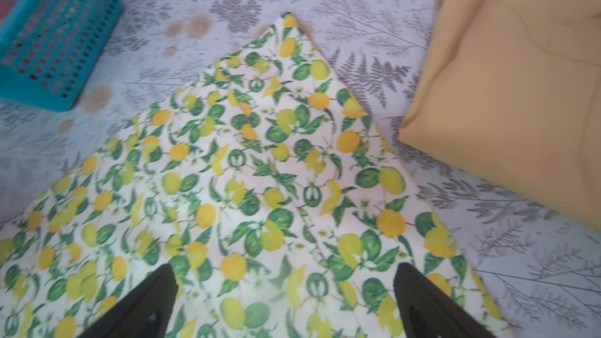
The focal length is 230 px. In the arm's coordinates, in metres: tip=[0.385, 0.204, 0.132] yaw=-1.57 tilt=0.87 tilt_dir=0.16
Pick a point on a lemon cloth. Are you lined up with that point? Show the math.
Lemon cloth: at (252, 183)
Going straight down, the gripper lands at: (308, 262)
Error right in the picture: about -0.056 m
Error up in the picture: about 0.070 m
Picture right, in the arm's axes = (cos(yaw), sin(yaw)) = (cos(-1.57), sin(-1.57)) = (0.001, -1.000)
Picture up, in the arm's axes = (-sin(yaw), cos(yaw)) = (1.000, 0.001)
Move = error right * picture right + error up * picture up = -0.056 * (0.001, -1.000) + 0.070 * (1.000, 0.001) = (0.070, 0.056) m
Goal = tip + move = (0.385, 0.204) + (0.070, 0.056) = (0.455, 0.260) m
Length of the move = sqrt(0.070^2 + 0.056^2) = 0.090 m
Lined up (within 0.02 m)? 0.090 >= 0.02, so no
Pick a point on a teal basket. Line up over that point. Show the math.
Teal basket: at (33, 67)
Going straight down, the gripper lands at: (308, 262)
Error right in the picture: about -0.309 m
Error up in the picture: about 0.196 m
Picture right, in the arm's axes = (cos(yaw), sin(yaw)) = (cos(-1.57), sin(-1.57)) = (0.001, -1.000)
Picture up, in the arm's axes = (-sin(yaw), cos(yaw)) = (1.000, 0.001)
Move = error right * picture right + error up * picture up = -0.309 * (0.001, -1.000) + 0.196 * (1.000, 0.001) = (0.196, 0.309) m
Goal = tip + move = (0.385, 0.204) + (0.196, 0.309) = (0.581, 0.513) m
Length of the move = sqrt(0.196^2 + 0.309^2) = 0.366 m
Lined up before the move (within 0.02 m)? 0.366 >= 0.02, so no
